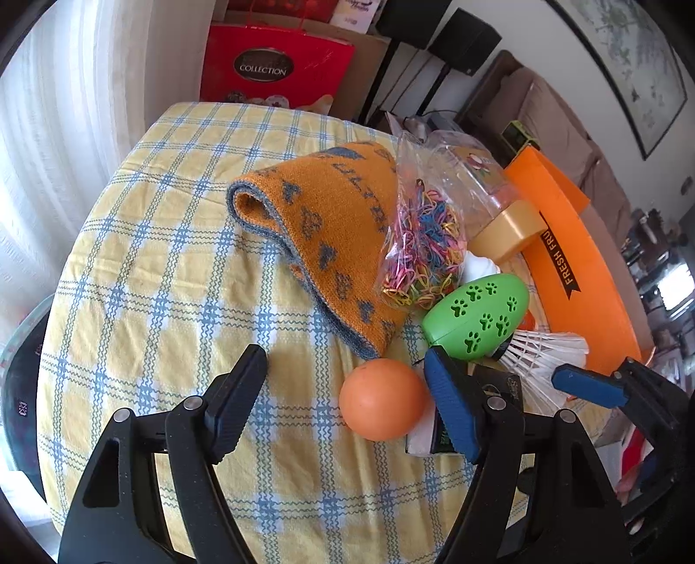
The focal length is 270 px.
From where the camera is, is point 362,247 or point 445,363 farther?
point 362,247

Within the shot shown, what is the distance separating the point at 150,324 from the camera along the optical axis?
0.108m

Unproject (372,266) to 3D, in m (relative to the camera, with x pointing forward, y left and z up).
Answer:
(0.141, -0.014, 0.007)

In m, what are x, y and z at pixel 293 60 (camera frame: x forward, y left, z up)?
(0.377, 0.099, 0.418)

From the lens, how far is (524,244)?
7.52 inches

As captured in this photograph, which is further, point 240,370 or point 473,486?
point 240,370

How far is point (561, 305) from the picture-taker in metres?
0.205

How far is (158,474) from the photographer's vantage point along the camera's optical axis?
7.3cm

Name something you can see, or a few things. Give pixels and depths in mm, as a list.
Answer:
- orange ball (382,398): 100 mm
- yellow-and-blue checked cloth (174,269): 127 mm

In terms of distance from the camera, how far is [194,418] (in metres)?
0.064

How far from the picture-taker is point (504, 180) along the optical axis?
201mm

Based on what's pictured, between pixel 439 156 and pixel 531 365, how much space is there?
18.2 cm

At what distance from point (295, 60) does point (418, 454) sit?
586 millimetres

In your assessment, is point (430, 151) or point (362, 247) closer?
point (362, 247)

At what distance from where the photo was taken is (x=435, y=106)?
0.898 m

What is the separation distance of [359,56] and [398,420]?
0.671 meters

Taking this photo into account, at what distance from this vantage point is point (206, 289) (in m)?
0.128

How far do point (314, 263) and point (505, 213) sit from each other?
15.3 cm
